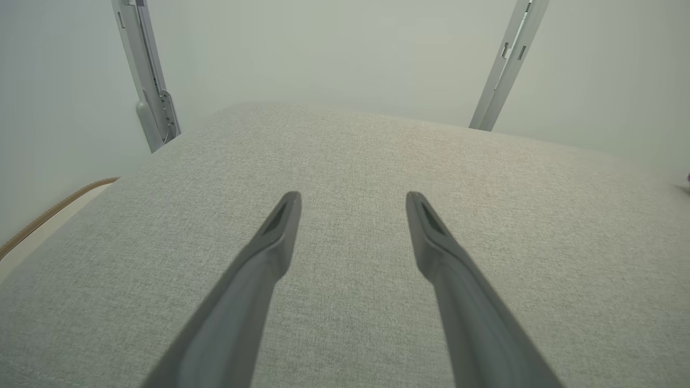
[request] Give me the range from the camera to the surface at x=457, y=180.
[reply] Looking through the camera, the surface at x=457, y=180 is about 32.0 cm away.
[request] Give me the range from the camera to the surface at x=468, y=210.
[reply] Looking through the camera, the surface at x=468, y=210 is about 27.8 cm away.
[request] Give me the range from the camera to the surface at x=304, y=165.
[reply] Looking through the camera, the surface at x=304, y=165 is about 31.8 cm away.
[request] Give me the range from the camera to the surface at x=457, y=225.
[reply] Looking through the camera, the surface at x=457, y=225 is about 26.1 cm away.
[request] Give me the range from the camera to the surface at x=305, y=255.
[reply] Looking through the camera, the surface at x=305, y=255 is about 22.0 cm away.
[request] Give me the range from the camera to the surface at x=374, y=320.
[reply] Looking through the camera, the surface at x=374, y=320 is about 18.8 cm away.
